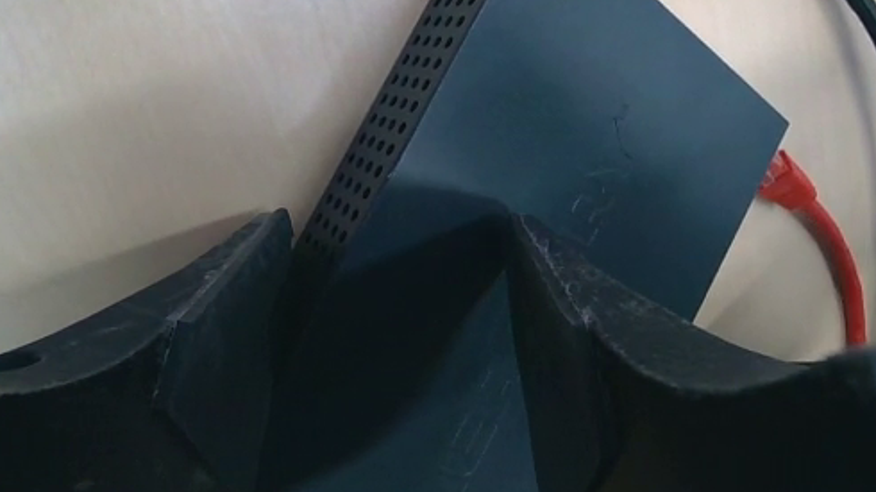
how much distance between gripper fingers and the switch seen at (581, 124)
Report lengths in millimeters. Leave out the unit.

46

